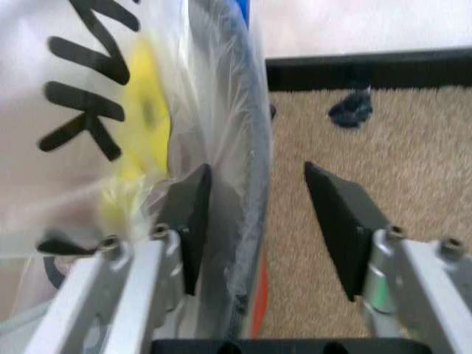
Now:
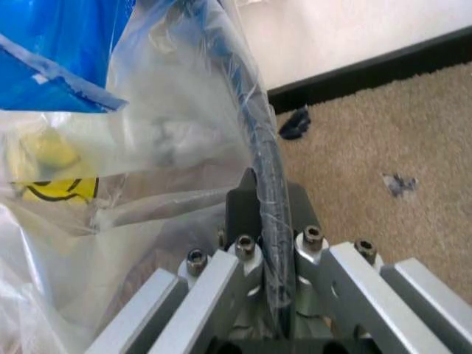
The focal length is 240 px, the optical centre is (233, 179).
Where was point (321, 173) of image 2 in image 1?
[381, 182]
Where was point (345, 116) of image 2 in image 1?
[421, 116]
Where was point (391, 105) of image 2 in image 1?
out of view
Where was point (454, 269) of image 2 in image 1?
out of view
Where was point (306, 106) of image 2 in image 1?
[369, 89]
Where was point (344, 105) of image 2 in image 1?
[420, 100]
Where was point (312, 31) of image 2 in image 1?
out of view
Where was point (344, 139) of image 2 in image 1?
[415, 144]
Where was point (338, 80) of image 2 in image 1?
[422, 66]
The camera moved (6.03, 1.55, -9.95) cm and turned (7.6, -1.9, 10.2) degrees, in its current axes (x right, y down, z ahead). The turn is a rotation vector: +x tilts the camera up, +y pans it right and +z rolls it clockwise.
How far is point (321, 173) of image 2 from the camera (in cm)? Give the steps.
Same point in image 1: (381, 182)
Lens distortion: small
Without the rotation = (381, 182) rotated by (-7.6, 1.9, -10.2) degrees = (394, 187)
Parallax in x = 394 - 321 = 73 px
Pixels from centre = 394 - 233 = 161 px
Depth = (focal length * move right - pixels from centre * move ahead) / parallax = (240 * 6.03 - 161 * (-9.95)) / 73 = (1447.2 - (-1601.95)) / 73 = 3049.15 / 73 = 41.8 cm
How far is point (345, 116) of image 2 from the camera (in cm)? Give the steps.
Same point in image 1: (421, 116)
Lens distortion: small, but non-square pixels can throw off triangulation
Estimated depth: about 43.7 cm
